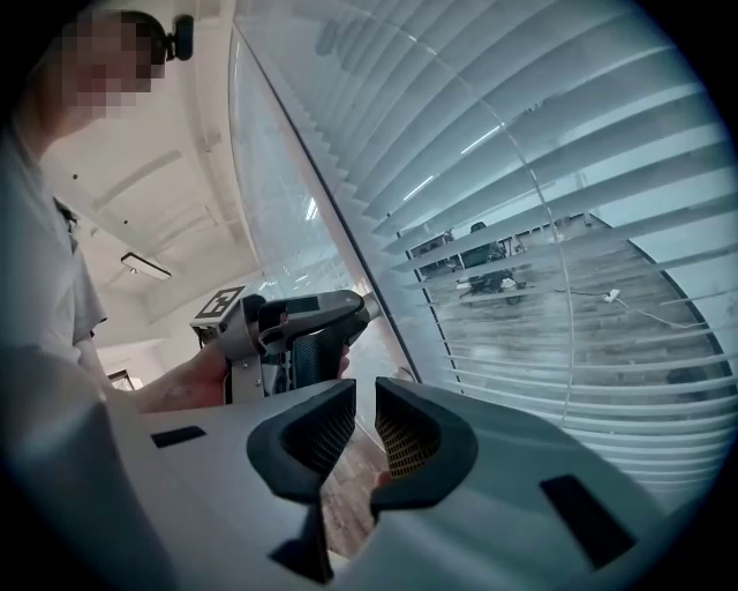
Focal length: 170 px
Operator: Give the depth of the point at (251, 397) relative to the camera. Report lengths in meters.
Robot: Approximately 0.112m.
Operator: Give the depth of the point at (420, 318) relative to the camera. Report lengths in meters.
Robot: Approximately 0.176m.
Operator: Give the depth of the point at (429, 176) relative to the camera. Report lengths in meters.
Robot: Approximately 0.109m.
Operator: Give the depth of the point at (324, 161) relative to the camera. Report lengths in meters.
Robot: Approximately 0.172m.
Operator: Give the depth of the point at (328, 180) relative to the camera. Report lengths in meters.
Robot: Approximately 0.176m.
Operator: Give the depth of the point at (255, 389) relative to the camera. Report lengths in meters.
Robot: Approximately 0.117m.
